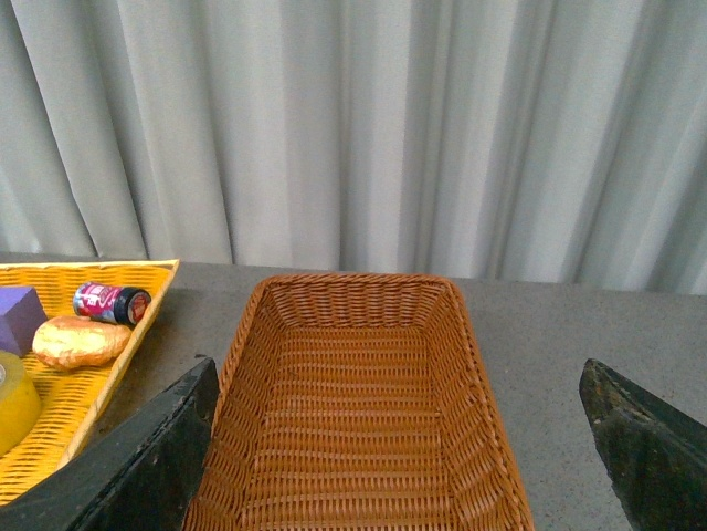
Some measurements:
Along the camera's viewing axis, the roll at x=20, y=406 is 40.2 centimeters out.
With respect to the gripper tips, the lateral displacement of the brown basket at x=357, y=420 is 0.6 centimeters to the left.
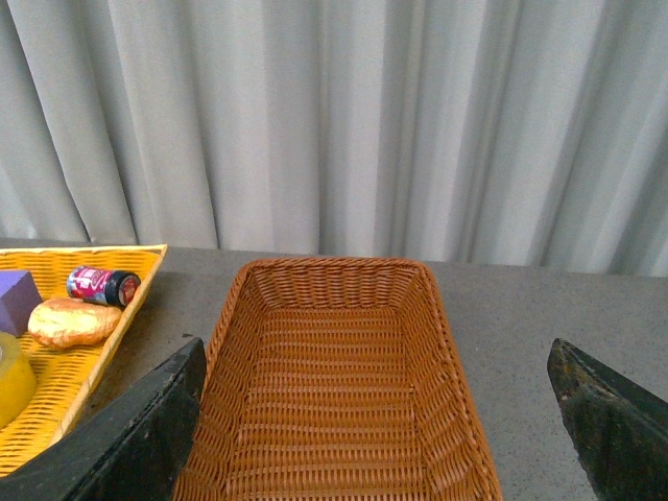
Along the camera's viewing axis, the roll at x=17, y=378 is 40.1 centimeters out.
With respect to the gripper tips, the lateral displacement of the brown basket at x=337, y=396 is 0.6 centimeters to the left.
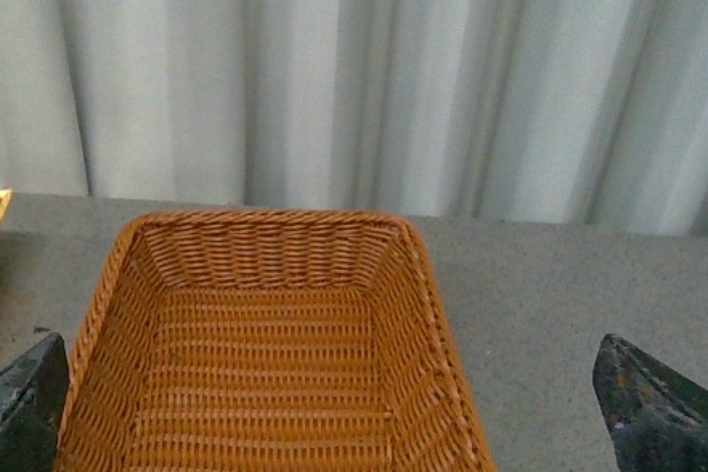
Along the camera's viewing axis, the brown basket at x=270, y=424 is 42.0 centimeters out.
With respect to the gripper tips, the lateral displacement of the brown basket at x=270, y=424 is 0.6 centimeters to the left.
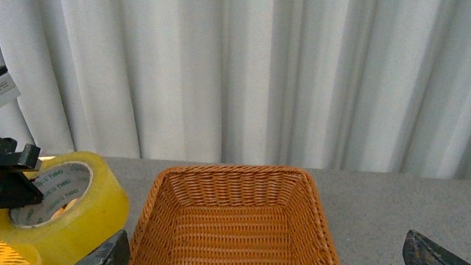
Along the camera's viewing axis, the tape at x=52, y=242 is 28.1 centimeters out.
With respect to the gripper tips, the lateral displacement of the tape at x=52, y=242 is 16.1 centimeters to the left.
